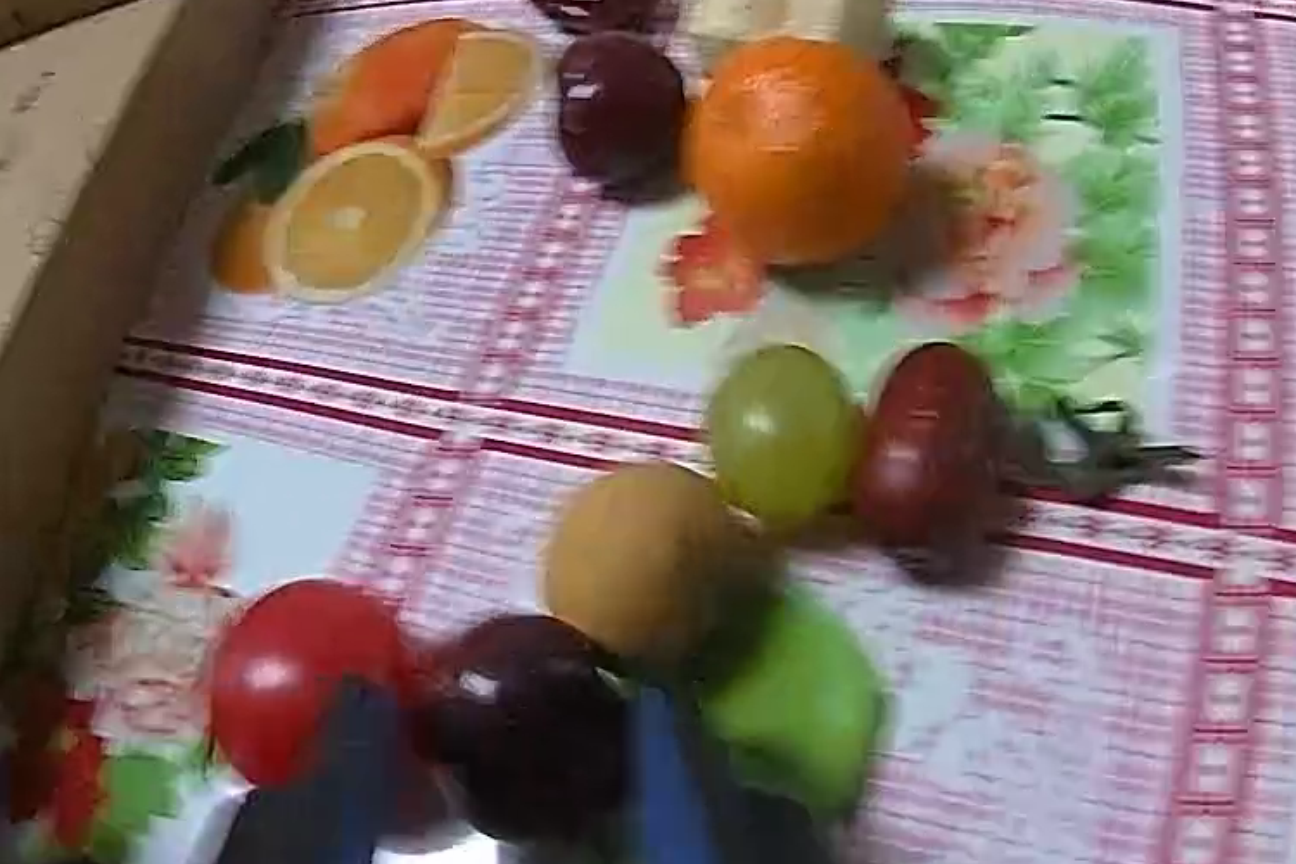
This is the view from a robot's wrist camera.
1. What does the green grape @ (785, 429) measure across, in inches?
0.9 inches.
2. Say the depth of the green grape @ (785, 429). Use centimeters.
13.4 centimeters.
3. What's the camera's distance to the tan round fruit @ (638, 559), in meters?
0.130 meters.
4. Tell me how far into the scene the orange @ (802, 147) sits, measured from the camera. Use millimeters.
148 millimeters.
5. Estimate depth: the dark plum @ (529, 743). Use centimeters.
11.9 centimeters.
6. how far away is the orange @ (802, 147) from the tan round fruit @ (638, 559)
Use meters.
0.066 meters.
